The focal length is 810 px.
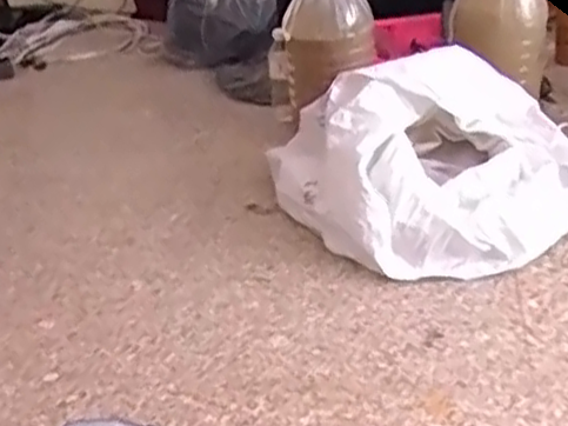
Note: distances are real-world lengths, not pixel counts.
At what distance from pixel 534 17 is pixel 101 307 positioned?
3.470 feet

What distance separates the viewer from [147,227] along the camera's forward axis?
4.908 feet

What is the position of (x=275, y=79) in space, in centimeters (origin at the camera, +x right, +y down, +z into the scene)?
(-1.8, -29.0, 175.7)

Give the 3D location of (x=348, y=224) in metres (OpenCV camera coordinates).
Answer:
(0.109, 0.019, 1.366)

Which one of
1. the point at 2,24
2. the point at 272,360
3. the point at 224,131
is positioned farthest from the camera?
the point at 2,24

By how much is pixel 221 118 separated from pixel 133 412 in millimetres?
928

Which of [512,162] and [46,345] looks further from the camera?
[512,162]

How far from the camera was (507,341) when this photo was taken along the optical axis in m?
1.218

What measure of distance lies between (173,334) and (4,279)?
308mm

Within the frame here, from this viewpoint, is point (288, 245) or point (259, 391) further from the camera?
point (288, 245)

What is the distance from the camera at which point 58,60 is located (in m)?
2.072

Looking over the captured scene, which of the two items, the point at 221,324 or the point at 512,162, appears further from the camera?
the point at 512,162

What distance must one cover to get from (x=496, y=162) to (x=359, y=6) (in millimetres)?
449

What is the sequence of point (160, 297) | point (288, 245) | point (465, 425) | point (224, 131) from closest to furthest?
point (465, 425) → point (160, 297) → point (288, 245) → point (224, 131)

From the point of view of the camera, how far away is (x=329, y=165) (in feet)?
4.604

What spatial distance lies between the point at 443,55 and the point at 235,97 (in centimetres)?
65.8

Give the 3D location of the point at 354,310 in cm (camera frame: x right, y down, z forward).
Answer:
(11.3, 15.6, 129.7)

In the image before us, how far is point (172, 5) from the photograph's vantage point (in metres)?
2.045

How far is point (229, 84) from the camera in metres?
2.053

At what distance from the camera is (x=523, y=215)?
1385 mm

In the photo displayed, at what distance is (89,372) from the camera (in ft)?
3.997

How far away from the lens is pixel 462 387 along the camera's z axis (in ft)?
3.781

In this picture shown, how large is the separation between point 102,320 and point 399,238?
49.8cm
